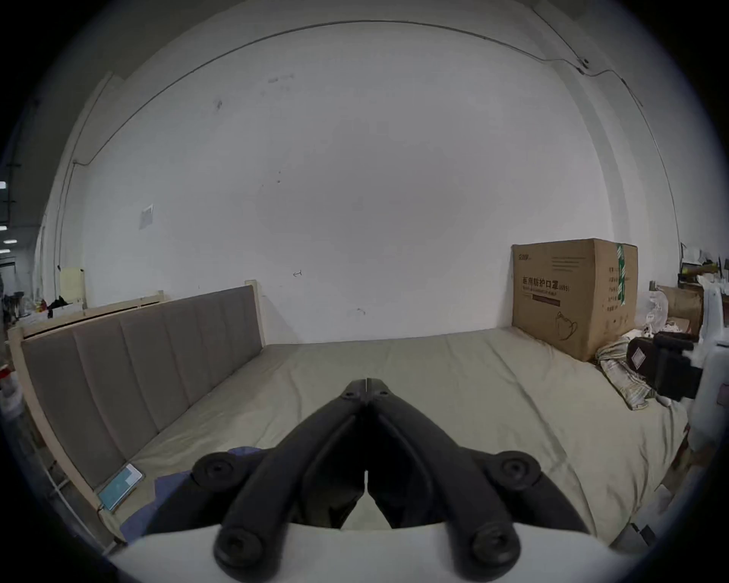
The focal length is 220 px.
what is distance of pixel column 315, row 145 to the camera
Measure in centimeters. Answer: Roughly 101.9 centimeters
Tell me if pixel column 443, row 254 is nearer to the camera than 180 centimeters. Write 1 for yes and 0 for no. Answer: 1
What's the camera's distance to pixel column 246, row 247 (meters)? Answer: Roughly 1.099 meters
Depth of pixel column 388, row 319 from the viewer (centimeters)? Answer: Roughly 115.0 centimeters
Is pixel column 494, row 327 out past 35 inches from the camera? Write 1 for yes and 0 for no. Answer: 1
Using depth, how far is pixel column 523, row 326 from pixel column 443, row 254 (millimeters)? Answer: Roughly 638 millimeters
